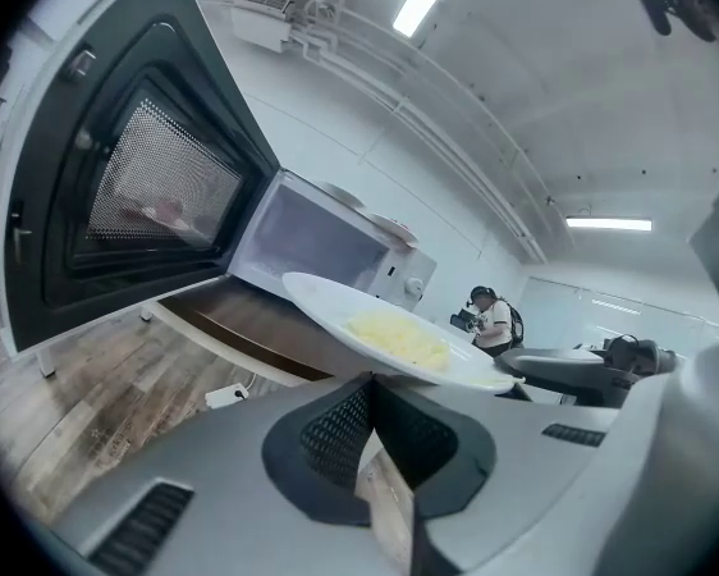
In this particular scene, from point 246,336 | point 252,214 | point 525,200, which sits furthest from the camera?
point 525,200

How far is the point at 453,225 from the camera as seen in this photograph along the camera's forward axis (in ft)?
8.593

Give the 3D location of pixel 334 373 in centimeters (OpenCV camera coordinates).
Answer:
(-3.8, 12.6, 27.7)

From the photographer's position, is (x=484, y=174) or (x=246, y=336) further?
(x=484, y=174)

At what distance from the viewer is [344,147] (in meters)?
2.046

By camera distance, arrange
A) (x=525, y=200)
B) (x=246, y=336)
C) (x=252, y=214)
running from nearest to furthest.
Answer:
(x=246, y=336)
(x=252, y=214)
(x=525, y=200)

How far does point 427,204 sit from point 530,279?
2.601 m

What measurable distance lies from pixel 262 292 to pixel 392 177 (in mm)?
2442

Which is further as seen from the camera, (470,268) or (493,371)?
(470,268)

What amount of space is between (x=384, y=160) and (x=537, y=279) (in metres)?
3.470

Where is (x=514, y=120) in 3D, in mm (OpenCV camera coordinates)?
(2058, -2243, 1566)

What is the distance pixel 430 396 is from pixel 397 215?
101.42 inches

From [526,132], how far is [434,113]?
1373 mm

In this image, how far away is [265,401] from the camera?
0.073 metres

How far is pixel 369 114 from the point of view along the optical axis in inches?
77.78

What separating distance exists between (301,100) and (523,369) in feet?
9.899

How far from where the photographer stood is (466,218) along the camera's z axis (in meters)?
2.641

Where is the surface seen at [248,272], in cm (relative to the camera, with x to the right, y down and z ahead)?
(-22.2, -2.9, 36.3)

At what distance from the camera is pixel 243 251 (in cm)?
35.1

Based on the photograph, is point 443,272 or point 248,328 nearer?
point 248,328

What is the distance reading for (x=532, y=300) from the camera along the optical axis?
277.8cm

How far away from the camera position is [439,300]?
9.339 feet

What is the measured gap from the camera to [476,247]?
2.803 m
